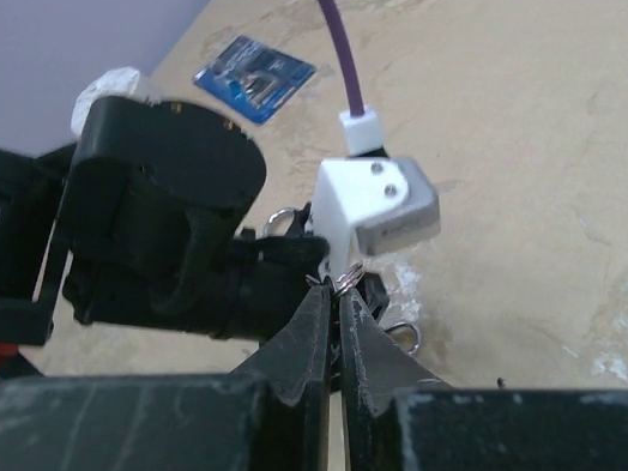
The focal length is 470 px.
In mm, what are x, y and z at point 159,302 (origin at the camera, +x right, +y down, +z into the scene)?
(-72, 32, 225)

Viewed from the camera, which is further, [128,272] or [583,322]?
[583,322]

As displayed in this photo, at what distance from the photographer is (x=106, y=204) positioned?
0.183m

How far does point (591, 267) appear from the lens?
319mm

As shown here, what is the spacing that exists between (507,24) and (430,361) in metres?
0.358

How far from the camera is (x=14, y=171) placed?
212mm

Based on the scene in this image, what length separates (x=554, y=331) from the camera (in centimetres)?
31.0

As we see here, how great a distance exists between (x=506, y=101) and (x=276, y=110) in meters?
0.271

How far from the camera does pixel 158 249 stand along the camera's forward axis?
19.6cm

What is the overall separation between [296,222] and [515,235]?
0.181 m

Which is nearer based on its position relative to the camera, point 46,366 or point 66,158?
point 66,158

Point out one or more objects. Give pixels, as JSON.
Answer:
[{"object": "small metal ring", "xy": [351, 273]}]

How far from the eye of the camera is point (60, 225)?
0.621 feet

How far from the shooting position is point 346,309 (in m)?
0.120

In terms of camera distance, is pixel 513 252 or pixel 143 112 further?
pixel 513 252

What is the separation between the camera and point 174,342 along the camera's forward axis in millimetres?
463

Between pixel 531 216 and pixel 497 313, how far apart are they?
0.084m

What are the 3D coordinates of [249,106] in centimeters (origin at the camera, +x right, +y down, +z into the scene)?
(-8.0, -16.3, 60.0)
